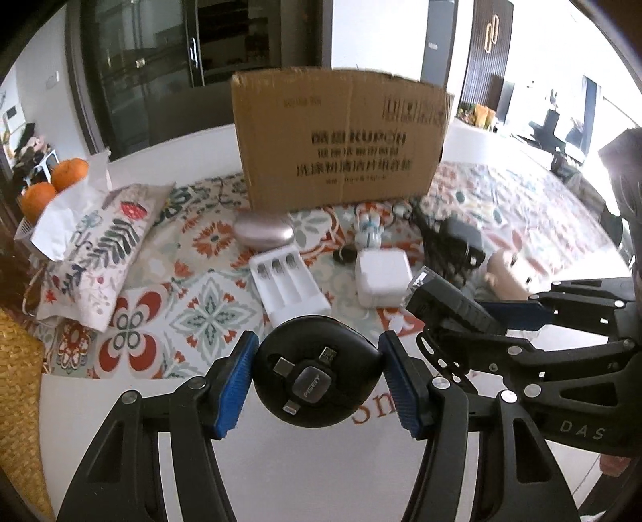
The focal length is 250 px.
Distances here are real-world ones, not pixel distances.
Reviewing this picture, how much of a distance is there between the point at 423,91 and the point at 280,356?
0.261 metres

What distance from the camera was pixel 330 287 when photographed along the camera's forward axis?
21.8 centimetres

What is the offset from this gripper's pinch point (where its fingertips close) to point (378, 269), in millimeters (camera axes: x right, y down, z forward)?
(48, -37, 63)

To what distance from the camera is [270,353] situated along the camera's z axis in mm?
99

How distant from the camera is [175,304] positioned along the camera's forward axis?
20.1cm

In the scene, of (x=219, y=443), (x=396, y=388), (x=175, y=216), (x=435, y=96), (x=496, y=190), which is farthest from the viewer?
(x=496, y=190)

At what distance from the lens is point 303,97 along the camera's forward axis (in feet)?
0.565

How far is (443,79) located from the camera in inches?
81.04

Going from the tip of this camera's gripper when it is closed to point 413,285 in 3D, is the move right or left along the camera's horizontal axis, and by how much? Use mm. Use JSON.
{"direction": "right", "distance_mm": 56}

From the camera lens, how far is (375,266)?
196mm

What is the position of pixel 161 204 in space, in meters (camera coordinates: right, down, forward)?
(-0.210, -0.092, 0.275)

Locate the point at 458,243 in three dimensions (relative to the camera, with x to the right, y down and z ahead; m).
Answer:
(0.141, -0.030, 0.219)

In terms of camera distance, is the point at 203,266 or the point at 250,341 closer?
the point at 250,341

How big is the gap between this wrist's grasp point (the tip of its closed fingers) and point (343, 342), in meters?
0.033

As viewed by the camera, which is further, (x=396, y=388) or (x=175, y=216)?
(x=175, y=216)

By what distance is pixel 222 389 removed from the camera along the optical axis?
0.241 ft

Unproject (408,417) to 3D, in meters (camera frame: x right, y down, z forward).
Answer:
(0.032, 0.051, 0.072)

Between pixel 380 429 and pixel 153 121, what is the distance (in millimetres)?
819

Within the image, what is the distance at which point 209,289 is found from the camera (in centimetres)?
21.4

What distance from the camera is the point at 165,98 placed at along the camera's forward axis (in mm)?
466

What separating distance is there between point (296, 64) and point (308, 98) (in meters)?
1.518

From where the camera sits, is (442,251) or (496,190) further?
(496,190)

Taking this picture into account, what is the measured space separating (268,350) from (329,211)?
21.3cm

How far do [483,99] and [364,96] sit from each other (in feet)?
10.358

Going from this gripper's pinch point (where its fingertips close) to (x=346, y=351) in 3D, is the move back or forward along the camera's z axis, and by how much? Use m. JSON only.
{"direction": "back", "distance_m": 0.032}

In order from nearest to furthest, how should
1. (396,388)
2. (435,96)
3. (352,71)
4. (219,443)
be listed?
(396,388) < (219,443) < (352,71) < (435,96)

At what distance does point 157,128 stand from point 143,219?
498 mm
